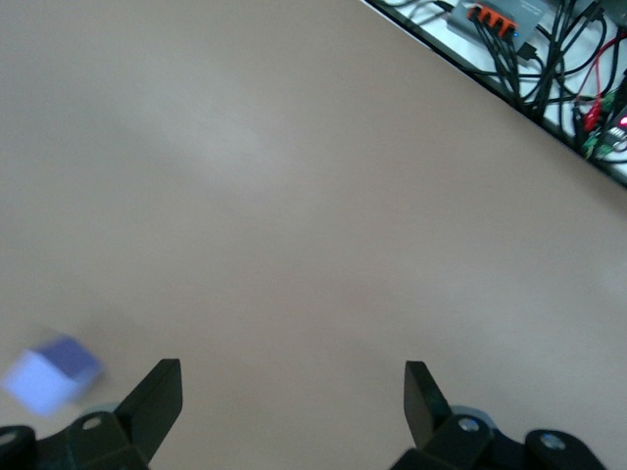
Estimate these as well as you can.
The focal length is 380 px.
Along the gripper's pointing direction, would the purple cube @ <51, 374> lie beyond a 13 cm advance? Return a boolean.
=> true
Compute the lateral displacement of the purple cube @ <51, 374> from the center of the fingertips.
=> Probably 30.7 cm to the left.
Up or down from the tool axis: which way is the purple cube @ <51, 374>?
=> It's down.
